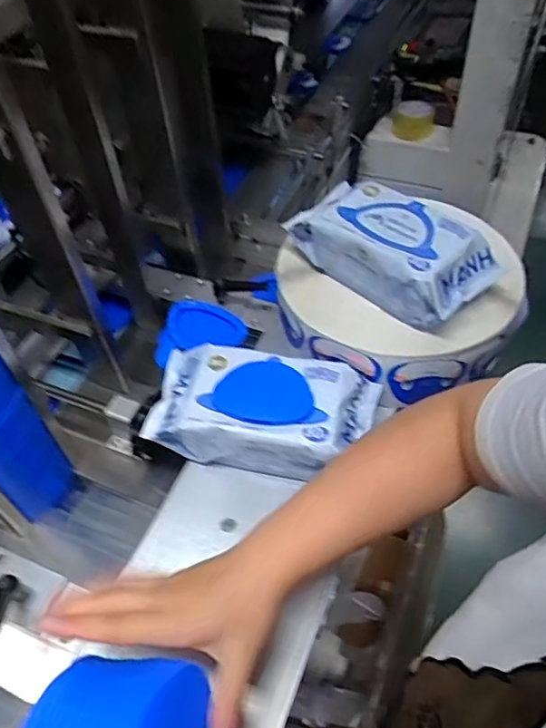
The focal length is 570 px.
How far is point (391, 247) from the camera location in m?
0.574

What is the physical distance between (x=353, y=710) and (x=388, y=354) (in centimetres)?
96.4

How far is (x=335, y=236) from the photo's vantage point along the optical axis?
23.55 inches

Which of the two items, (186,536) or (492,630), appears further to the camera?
(186,536)

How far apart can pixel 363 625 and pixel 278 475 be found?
0.843 meters

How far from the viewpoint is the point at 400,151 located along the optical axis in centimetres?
125.7

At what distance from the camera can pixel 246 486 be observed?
0.574 m

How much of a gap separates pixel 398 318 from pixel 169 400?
0.828 ft

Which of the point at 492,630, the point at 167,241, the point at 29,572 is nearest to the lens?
the point at 492,630

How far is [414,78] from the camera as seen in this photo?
1274 millimetres

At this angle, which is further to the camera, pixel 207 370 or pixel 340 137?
pixel 340 137

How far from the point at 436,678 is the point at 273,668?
7.42 inches

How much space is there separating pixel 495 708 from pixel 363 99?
1322mm

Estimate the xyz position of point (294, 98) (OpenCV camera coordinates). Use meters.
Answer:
(0.043, -0.538, 1.157)

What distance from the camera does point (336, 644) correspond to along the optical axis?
4.025 ft

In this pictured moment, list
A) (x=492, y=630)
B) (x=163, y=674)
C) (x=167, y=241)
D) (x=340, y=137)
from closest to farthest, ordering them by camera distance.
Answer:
(x=492, y=630)
(x=163, y=674)
(x=167, y=241)
(x=340, y=137)

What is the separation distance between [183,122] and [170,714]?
0.663m

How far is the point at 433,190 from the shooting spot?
129.2 centimetres

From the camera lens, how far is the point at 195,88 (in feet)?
2.342

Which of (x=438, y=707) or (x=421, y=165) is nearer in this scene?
(x=438, y=707)

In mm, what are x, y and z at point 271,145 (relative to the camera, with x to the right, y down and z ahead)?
(-2, -373, 975)

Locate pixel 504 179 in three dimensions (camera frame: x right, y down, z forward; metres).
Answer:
(0.956, -0.763, 2.345)

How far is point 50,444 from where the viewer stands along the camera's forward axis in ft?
1.942
